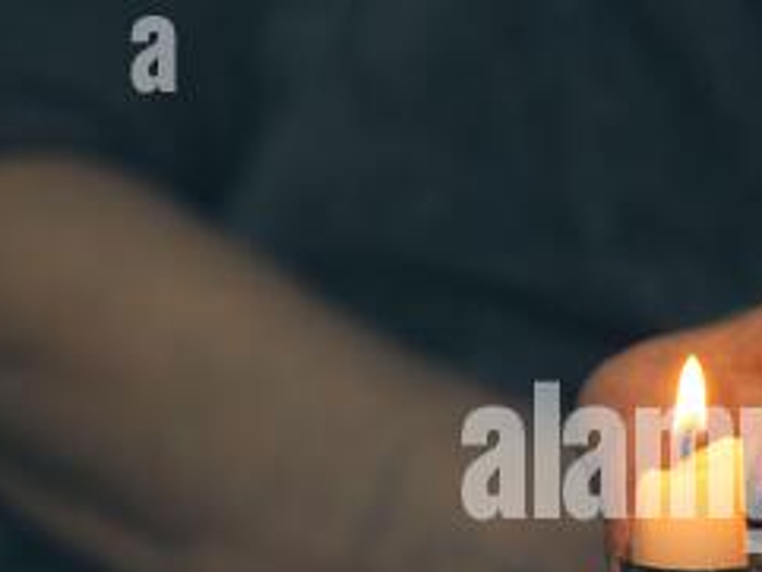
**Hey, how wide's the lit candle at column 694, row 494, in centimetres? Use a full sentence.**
The lit candle at column 694, row 494 has a width of 1.9 centimetres.

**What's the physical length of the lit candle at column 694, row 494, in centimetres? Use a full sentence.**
The longest measurement of the lit candle at column 694, row 494 is around 3.7 centimetres.

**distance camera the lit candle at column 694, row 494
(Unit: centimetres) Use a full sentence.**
Measured from the camera, the lit candle at column 694, row 494 is 52.1 centimetres away.

